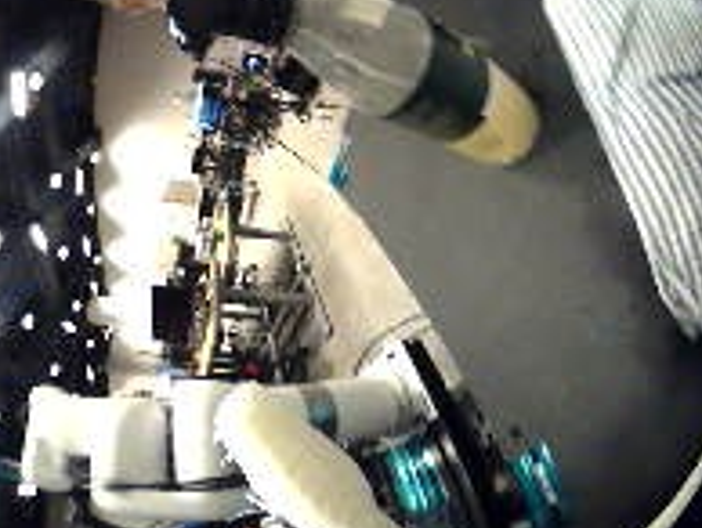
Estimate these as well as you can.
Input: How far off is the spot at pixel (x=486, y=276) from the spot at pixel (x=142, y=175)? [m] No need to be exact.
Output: 5.94
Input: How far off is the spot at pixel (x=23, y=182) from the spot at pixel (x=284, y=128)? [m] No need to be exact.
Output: 3.94
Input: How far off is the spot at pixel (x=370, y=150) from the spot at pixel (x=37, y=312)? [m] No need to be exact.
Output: 5.93
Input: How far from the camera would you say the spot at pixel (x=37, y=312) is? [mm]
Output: 2735
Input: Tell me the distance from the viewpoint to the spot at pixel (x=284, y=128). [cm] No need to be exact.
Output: 309
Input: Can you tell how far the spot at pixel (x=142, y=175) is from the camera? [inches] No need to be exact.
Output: 163
